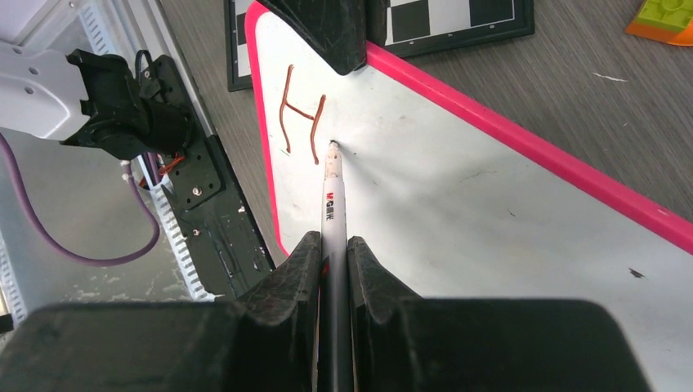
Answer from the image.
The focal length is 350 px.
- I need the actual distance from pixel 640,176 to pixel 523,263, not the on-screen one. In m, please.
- 0.223 m.
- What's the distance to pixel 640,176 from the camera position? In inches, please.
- 11.4 in.
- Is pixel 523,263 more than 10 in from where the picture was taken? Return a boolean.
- False
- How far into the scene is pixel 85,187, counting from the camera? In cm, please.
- 52.3 cm.
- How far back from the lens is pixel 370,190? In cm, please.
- 19.1 cm.
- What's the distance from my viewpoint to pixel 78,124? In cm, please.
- 30.7 cm.
